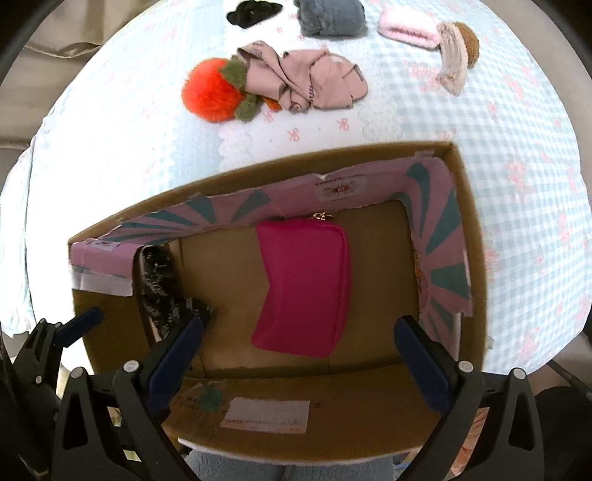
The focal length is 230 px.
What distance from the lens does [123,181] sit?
0.217 m

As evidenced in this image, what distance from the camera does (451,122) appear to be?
0.495 ft

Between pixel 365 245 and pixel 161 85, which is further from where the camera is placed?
pixel 161 85

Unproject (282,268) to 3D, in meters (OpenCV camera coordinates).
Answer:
(-0.009, 0.012, 0.148)

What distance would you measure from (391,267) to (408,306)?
0.036 meters

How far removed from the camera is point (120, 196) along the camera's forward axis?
0.218 metres

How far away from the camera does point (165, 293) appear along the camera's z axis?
18.3 cm

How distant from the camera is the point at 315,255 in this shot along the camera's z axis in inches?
5.65

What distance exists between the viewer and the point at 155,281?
0.181 metres

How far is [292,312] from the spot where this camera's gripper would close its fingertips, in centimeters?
2.0

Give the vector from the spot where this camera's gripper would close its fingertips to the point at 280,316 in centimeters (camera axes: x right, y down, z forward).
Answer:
(-1.1, 0.8, 2.0)

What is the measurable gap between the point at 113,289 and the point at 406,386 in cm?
28.6

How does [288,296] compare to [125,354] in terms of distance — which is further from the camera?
[125,354]

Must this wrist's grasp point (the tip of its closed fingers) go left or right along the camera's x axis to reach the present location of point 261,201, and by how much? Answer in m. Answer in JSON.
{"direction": "left", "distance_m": 0.021}

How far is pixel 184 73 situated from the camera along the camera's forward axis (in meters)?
0.203

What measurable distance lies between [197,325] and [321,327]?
8.4 cm

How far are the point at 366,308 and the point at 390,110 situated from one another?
17.3 cm

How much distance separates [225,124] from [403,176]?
0.566 ft

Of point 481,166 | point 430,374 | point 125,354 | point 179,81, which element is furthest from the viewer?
point 179,81

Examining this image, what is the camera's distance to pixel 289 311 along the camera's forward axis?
0.485 ft

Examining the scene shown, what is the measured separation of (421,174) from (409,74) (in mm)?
153

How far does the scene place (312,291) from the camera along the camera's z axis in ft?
0.477

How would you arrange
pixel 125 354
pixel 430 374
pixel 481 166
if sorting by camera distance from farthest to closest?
pixel 125 354, pixel 481 166, pixel 430 374

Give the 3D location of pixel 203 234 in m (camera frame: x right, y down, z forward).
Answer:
(-0.083, -0.015, 0.193)

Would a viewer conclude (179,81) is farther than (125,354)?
Yes

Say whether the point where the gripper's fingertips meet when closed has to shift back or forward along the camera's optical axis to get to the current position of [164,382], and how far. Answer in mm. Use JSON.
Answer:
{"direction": "back", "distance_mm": 67}

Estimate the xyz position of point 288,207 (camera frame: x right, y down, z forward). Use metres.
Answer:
(-0.005, -0.028, 0.148)
